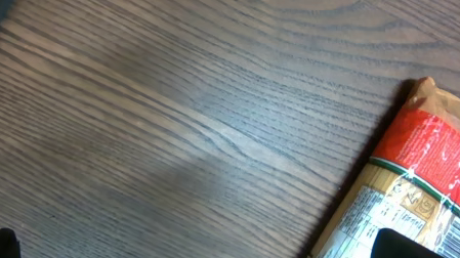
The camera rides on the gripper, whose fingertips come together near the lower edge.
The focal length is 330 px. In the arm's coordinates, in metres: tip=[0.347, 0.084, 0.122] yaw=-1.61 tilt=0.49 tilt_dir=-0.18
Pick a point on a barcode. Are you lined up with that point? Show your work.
Barcode: at (453, 247)
Where the gripper would land: (173, 184)
Offset right in the picture ~ 0.175 m
Offset up in the picture ~ -0.036 m
Picture right, in the arm's axes = (cos(yaw), sin(yaw)) = (cos(-1.61), sin(-1.61)) = (-0.039, -0.999)
Picture up, in the arm's axes = (-sin(yaw), cos(yaw)) = (0.999, -0.039)
Move = offset right * picture right + offset up * picture up = 0.175 * (-0.039, -0.999) + (-0.036) * (0.999, -0.039) = (-0.043, -0.173) m
New position = tip + move = (0.347, 0.084) + (-0.043, -0.173) = (0.304, -0.089) m
Length of the move = sqrt((-0.043)**2 + (-0.173)**2) = 0.178 m
Lined up (within 0.02 m)? 0.178 >= 0.02, so no
